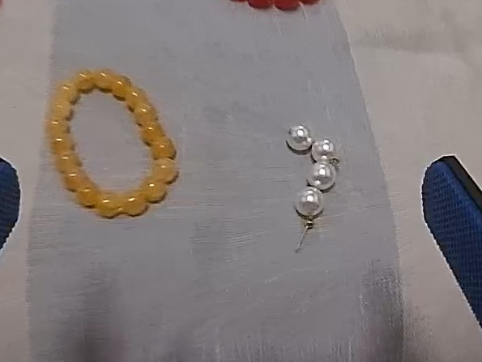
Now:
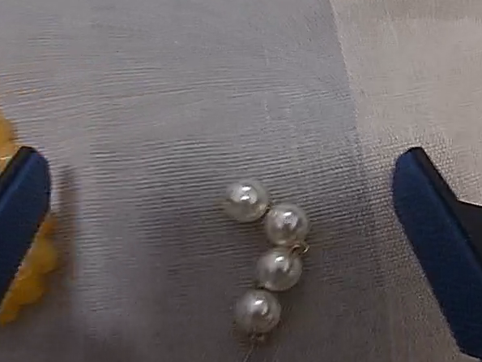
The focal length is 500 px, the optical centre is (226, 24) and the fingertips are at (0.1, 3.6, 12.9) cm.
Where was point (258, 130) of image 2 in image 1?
[305, 104]
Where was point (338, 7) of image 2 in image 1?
[352, 41]
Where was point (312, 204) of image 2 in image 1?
[340, 144]
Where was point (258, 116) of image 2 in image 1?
[305, 97]
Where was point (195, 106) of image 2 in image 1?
[265, 90]
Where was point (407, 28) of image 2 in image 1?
[394, 55]
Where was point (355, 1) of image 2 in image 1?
[362, 38]
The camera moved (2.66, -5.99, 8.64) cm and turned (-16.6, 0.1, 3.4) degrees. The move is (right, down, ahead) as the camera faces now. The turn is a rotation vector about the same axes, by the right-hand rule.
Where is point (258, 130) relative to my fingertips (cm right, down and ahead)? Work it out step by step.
In image 1: (305, 104)
Lens distortion: small
With the camera's turn undone = (305, 104) rotated by (16.6, -0.1, -3.4) degrees = (304, -47)
Disparity in y = -47 − 130 = -177 px
Pixels from centre = -47 − 24 = -71 px
Depth = (focal length × move down − pixels from centre × move ahead) ÷ disparity = (500 × (-5.99) − (-71) × 8.64) ÷ (-177) = (-2995 − (-613.44)) ÷ (-177) = -2381.56 ÷ (-177) = 13.5 cm
Right of the camera = (x − centre x) × depth ÷ focal length = (258 − 226) × 13.5 ÷ 500 = 0.9 cm
Down from the camera = (y − centre y) × depth ÷ focal length = (130 − 24) × 13.5 ÷ 500 = 2.9 cm
From the fingertips = (right, down, depth) − fingertips = (0.9, 2.9, 13.5) − (0.1, 3.6, 12.9) = (0.8, -0.7, 0.6) cm
Would the fingertips close on that exact spot? maybe
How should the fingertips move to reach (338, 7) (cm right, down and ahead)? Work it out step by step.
In image 1: (352, 41)
Lens distortion: small
With the camera's turn undone = (352, 41) rotated by (16.6, -0.1, -3.4) degrees = (352, -115)
Disparity in y = -115 − 7 = -122 px
Pixels from centre = -115 − 24 = -139 px
Depth = (focal length × move down − pixels from centre × move ahead) ÷ disparity = (500 × (-5.99) − (-139) × 8.64) ÷ (-122) = (-2995 − (-1200.96)) ÷ (-122) = -1794.04 ÷ (-122) = 14.7 cm
Right of the camera = (x − centre x) × depth ÷ focal length = (338 − 226) × 14.7 ÷ 500 = 3.3 cm
Down from the camera = (y − centre y) × depth ÷ focal length = (7 − 24) × 14.7 ÷ 500 = -0.5 cm
From the fingertips = (right, down, depth) − fingertips = (3.3, -0.5, 14.7) − (0.1, 3.6, 12.9) = (3.2, -4.1, 1.8) cm
Would the fingertips close on that exact spot? no
